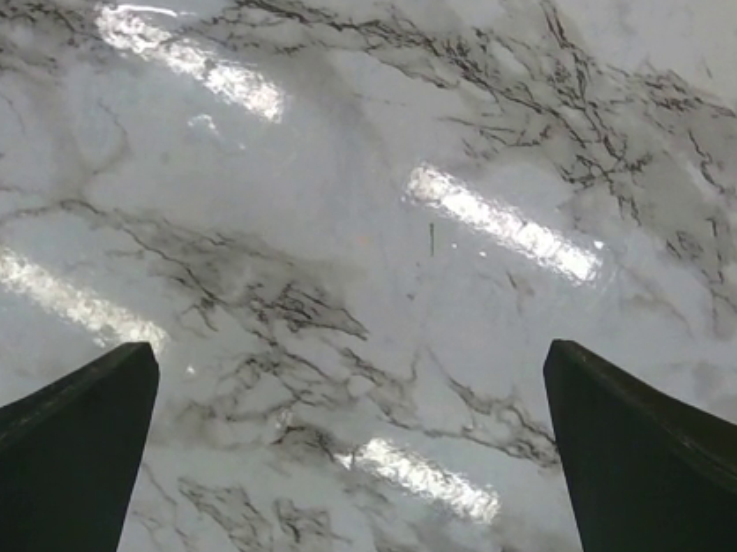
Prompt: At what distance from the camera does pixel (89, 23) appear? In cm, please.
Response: It's 27.8 centimetres away.

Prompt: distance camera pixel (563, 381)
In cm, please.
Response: 13.9 centimetres from the camera.

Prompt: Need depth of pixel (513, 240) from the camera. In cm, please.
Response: 28.6 centimetres, roughly.

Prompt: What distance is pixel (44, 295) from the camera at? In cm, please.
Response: Approximately 28.6 centimetres.

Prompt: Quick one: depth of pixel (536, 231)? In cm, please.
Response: 28.5 centimetres.

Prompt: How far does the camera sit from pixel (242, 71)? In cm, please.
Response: Its depth is about 28.0 centimetres.

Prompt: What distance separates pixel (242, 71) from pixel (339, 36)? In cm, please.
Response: Around 4.2 centimetres.

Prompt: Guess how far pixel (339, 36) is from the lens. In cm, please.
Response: Somewhere near 27.9 centimetres.

